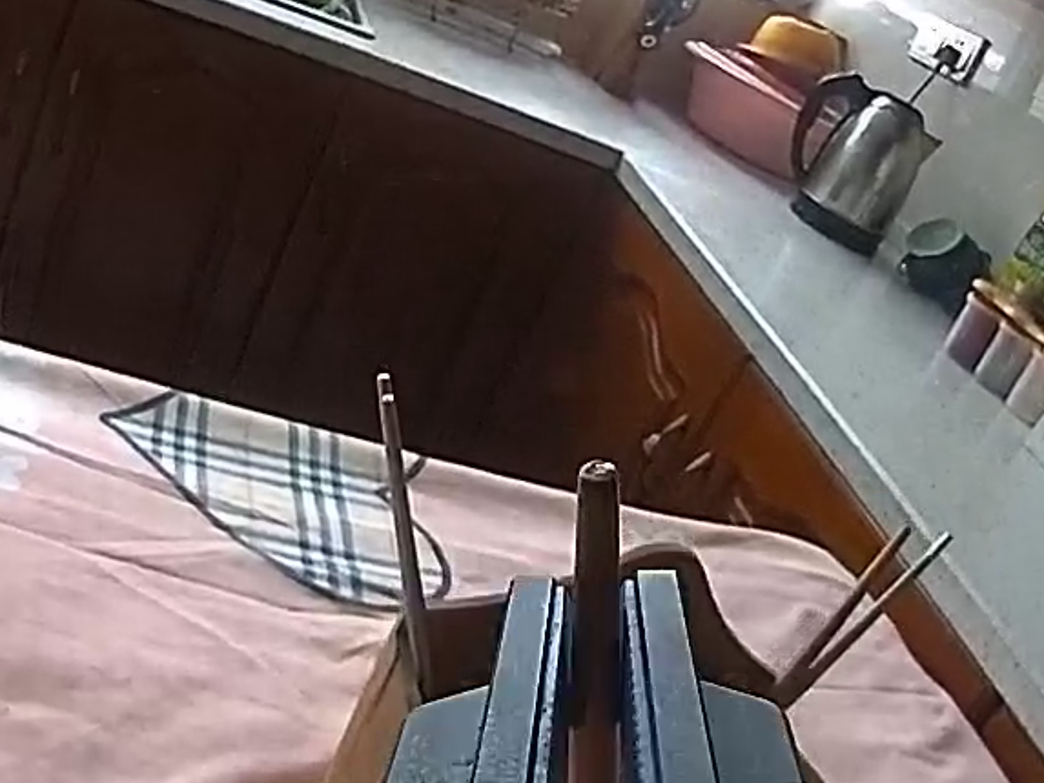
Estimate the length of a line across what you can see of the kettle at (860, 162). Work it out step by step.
Physical size ≈ 19.2 cm
Edge pixels: (795, 124), (908, 191)
Size in pixels = √((908 − 795)² + (191 − 124)²) = 131 px
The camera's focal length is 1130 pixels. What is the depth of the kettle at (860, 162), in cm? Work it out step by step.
Distance from the camera = focal length × physical size ÷ size in pixels = 1130 × 19.2 ÷ 131 = 165.6 cm
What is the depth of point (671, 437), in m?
1.145
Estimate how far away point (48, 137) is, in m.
1.229
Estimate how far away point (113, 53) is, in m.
1.203
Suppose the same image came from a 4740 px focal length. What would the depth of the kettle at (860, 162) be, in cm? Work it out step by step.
Distance from the camera = focal length × physical size ÷ size in pixels = 4740 × 19.2 ÷ 131 = 694.7 cm
